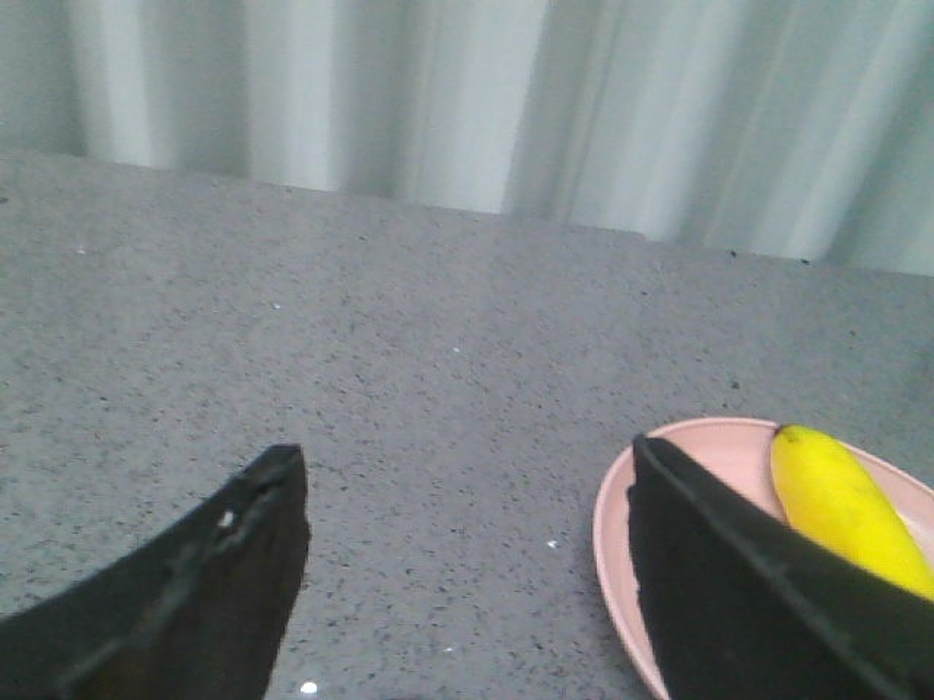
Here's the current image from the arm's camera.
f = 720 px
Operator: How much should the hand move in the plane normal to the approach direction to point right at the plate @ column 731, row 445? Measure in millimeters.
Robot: To line the gripper up with the plate @ column 731, row 445 in its own frame, it should move 144 millimeters to the right and 125 millimeters down.
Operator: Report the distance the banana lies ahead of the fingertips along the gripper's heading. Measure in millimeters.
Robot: In the pointing direction, the distance still to close between the jaws and the banana is 184 millimeters.
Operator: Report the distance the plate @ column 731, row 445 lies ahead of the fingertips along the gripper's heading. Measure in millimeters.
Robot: In the pointing direction, the distance still to close between the jaws and the plate is 238 millimeters.
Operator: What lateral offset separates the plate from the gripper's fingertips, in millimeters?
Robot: The left/right displacement of the plate relative to the tool tip is 144 millimeters to the right.
